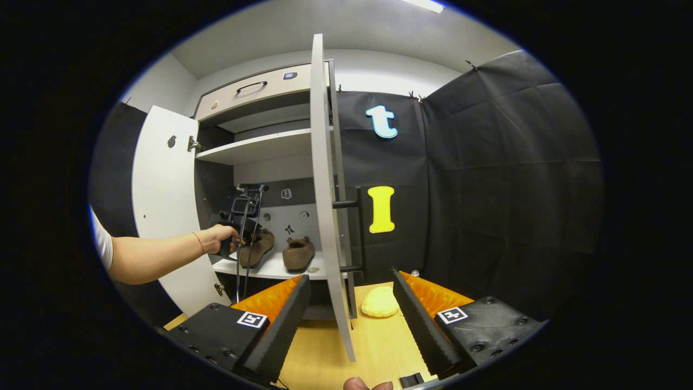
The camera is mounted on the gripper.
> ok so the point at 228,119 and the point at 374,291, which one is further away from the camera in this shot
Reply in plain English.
That's the point at 374,291.
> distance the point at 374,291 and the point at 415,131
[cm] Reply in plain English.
That's roughly 115.1 centimetres.
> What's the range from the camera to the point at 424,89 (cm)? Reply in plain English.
It's roughly 110.0 centimetres from the lens.
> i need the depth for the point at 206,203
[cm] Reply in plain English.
Maybe 48.4 centimetres.
